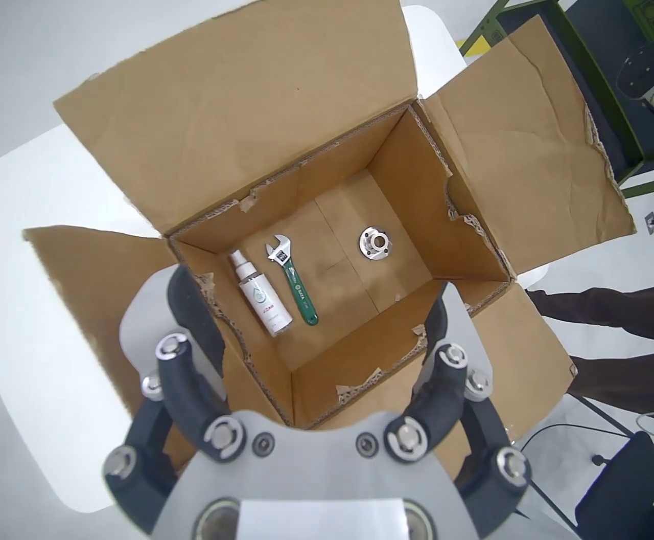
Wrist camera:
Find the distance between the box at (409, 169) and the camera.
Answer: ~33.2 centimetres
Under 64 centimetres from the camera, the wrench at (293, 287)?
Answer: yes
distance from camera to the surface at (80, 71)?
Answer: ~90.0 centimetres
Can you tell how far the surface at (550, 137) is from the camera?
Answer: ~22.1 centimetres
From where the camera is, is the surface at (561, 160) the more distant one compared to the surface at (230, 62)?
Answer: yes
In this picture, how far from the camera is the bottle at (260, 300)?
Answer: ~35.6 centimetres
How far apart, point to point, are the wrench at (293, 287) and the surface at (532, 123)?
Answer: ~34.6 centimetres
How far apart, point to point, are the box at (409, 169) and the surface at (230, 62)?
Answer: ~24.5 centimetres
